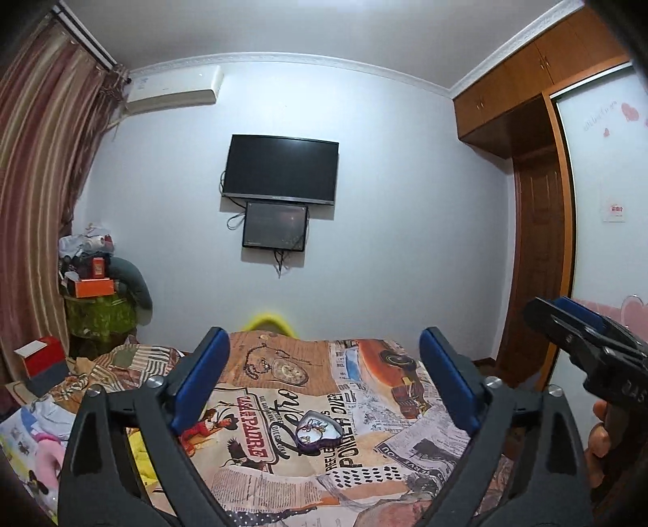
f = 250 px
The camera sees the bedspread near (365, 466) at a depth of 341 millimeters.
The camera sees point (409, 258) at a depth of 1764 millimeters.
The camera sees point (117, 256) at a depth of 1425 millimeters.
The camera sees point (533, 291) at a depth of 1554 millimeters.
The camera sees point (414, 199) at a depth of 1749 millimeters.
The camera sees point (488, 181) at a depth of 1860 millimeters.
